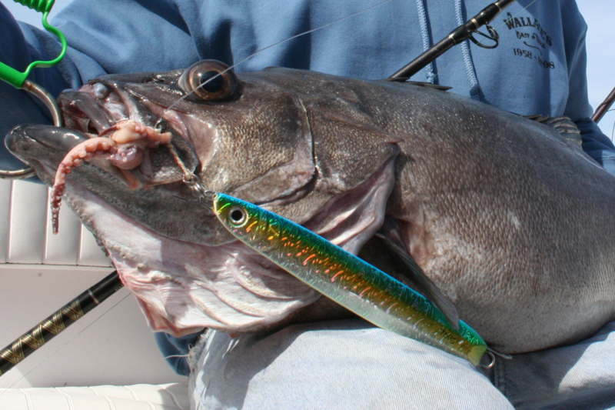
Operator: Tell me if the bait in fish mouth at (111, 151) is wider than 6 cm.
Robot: no
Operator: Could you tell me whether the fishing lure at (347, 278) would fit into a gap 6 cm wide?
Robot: yes
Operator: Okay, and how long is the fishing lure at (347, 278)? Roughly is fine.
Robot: around 19 cm
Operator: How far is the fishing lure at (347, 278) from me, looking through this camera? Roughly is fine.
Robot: around 36 cm
